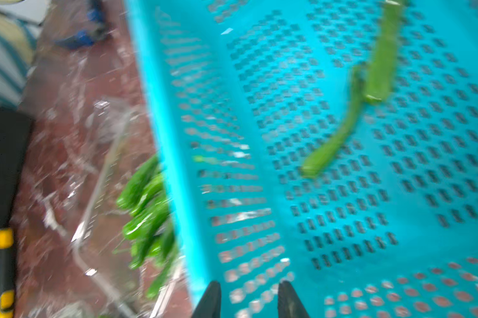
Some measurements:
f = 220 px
The gripper should point straight at the green pepper at (318,160). How far must it move in each in-plane direction?
a. 2.5 in left; 0.3 in up
b. 2.5 in right; 0.3 in up
b.

How far is it, along the gripper's heading, from the fingertips to the green pepper at (318,160)?
a. 4.5 in
b. 9.7 in
a.

The gripper needs to line up with the teal basket at (414,245); what side-to-side move does that take?
a. 5.1 in right
b. 5.1 in left
a.

Would the gripper still be short of the teal basket at (414,245) after advancing 3.8 in in the direction it points?
a. Yes
b. No
b.

